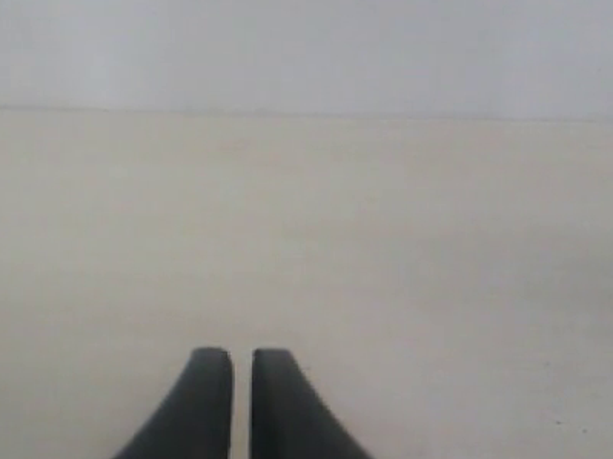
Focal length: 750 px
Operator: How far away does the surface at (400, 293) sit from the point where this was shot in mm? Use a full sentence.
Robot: Measured from the camera, the surface at (400, 293) is 486 mm away.
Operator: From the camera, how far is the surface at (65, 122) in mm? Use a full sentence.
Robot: The camera is separated from the surface at (65, 122) by 716 mm.
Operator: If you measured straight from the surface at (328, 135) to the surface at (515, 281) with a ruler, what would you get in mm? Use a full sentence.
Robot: The distance of the surface at (328, 135) from the surface at (515, 281) is about 255 mm.
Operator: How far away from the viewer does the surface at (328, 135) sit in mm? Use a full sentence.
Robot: Seen from the camera, the surface at (328, 135) lies at a depth of 694 mm.
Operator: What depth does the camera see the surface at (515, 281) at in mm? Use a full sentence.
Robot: Measured from the camera, the surface at (515, 281) is 499 mm away.
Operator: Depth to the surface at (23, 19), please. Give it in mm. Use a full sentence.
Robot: The picture puts the surface at (23, 19) at a depth of 681 mm.
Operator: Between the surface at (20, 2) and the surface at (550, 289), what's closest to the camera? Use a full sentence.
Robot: Comparing how far the surface at (20, 2) and the surface at (550, 289) are from the camera, the nearer is the surface at (550, 289).
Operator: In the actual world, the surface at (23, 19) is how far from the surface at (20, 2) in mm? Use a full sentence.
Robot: The distance of the surface at (23, 19) from the surface at (20, 2) is about 15 mm.
